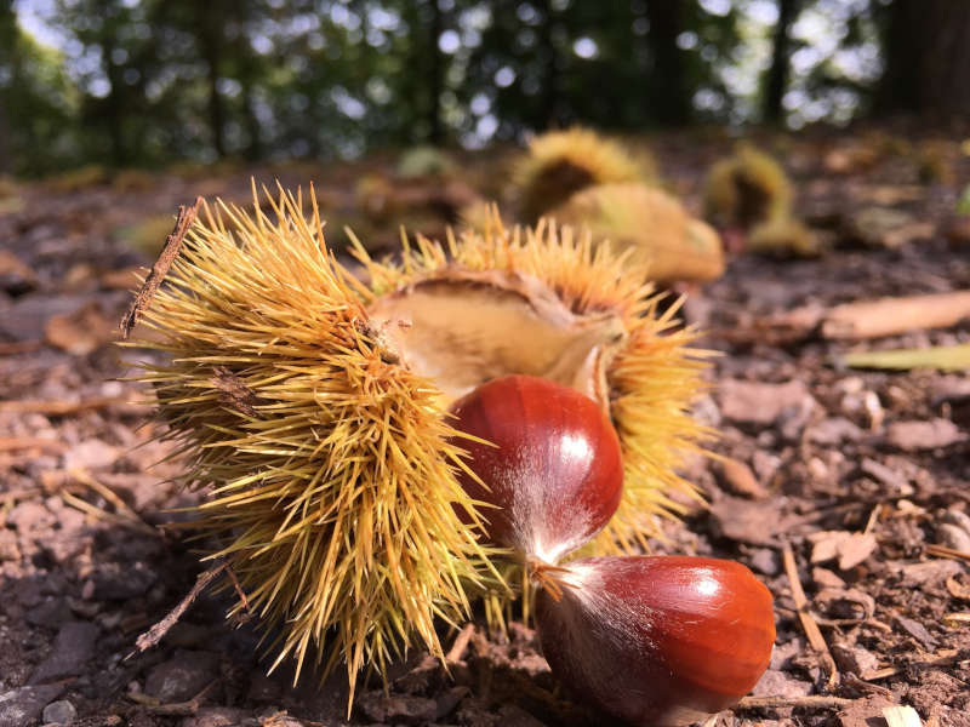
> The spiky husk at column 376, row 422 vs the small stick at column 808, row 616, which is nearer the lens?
spiky husk
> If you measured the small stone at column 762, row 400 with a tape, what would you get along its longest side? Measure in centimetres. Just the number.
2.0
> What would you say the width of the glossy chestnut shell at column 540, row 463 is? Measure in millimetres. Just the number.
26
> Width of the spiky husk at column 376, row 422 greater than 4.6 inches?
Nope
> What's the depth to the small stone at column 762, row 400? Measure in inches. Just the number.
9.5
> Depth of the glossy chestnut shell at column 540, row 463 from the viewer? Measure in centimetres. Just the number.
15.3
